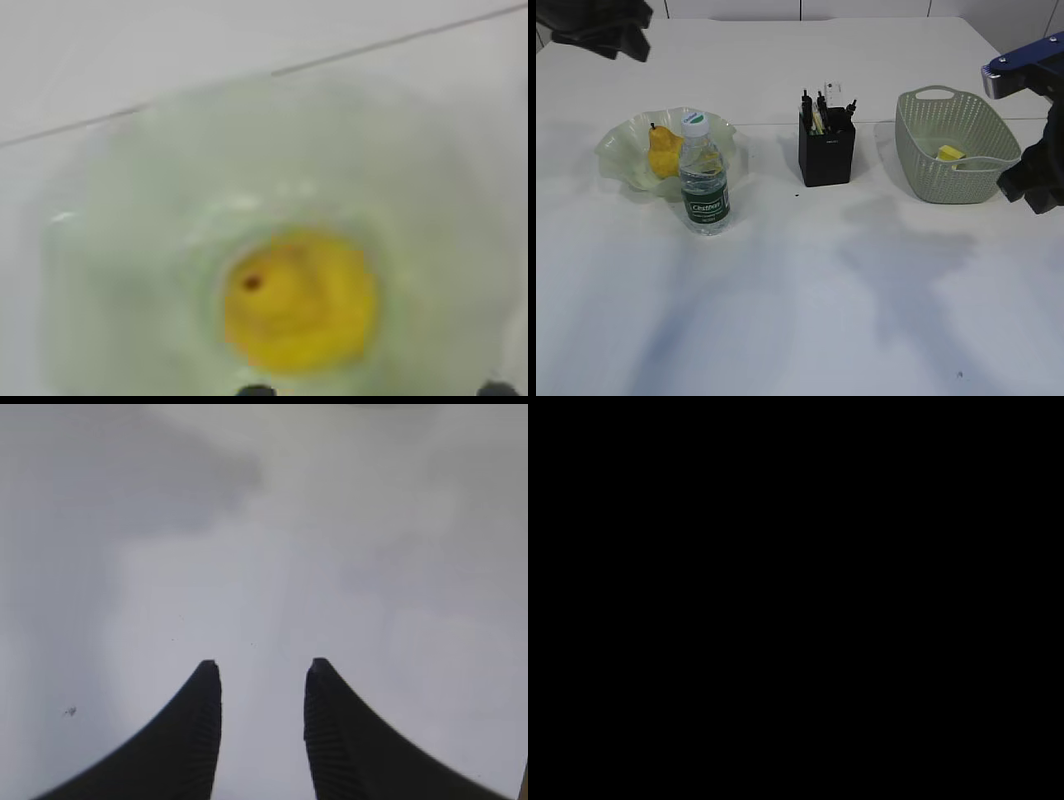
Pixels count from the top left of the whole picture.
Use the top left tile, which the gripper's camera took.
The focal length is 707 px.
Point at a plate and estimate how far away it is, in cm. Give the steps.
Position in the image: (120, 216)
Opposite edges: (45, 228), (501, 342)
Span in pixels = sqrt((501 - 45)**2 + (342 - 228)**2) = 470 px
True span ~ 21.1 cm
Distance from the camera = focal length * true span / span in pixels = 707 * 21.1 / 470 = 31.7 cm
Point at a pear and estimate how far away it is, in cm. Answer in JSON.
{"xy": [299, 303], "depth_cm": 29.1}
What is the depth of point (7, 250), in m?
0.37
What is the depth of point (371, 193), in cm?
37.7
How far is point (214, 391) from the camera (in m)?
0.35
